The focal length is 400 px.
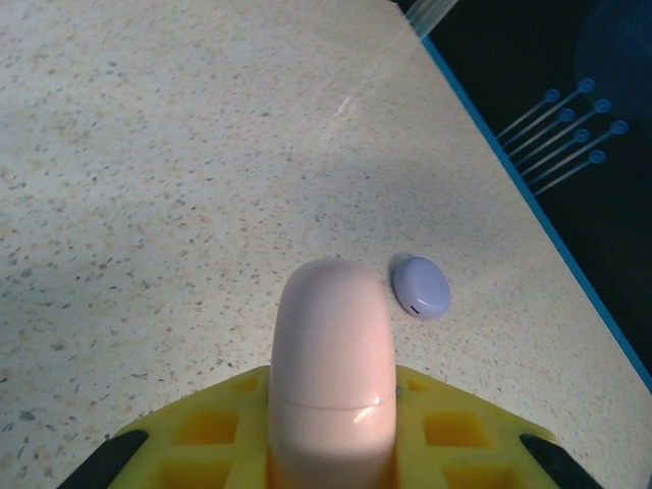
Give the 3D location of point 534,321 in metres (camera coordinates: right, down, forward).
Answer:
(0.211, 0.078, 0.399)

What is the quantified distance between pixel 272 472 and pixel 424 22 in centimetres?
76.6

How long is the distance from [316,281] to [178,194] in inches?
7.38

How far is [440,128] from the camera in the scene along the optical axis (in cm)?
50.4

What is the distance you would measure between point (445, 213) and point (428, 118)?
159mm

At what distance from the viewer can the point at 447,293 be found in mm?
300

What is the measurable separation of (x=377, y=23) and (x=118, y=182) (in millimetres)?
486

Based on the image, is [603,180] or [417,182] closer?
[417,182]

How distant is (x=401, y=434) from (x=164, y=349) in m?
0.152

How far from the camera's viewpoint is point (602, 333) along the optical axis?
48.0cm

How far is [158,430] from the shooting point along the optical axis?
63 mm

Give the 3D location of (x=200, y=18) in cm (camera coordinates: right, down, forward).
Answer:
(-10.5, -18.7, 32.7)

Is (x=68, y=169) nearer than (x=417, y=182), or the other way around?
(x=68, y=169)

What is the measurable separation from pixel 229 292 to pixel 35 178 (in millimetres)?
109

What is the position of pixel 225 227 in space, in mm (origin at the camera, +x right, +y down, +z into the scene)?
(-60, -10, 238)

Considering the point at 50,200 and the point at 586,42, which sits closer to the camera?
the point at 50,200

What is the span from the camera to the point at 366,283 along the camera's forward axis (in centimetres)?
6.8

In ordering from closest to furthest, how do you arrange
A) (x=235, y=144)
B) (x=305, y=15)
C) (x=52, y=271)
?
(x=52, y=271), (x=235, y=144), (x=305, y=15)

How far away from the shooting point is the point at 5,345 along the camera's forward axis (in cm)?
15.1

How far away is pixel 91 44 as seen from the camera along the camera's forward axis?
0.247 metres

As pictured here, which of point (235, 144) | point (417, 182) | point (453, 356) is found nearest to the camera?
point (235, 144)

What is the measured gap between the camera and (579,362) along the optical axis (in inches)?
16.17

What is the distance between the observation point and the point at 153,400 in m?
0.171
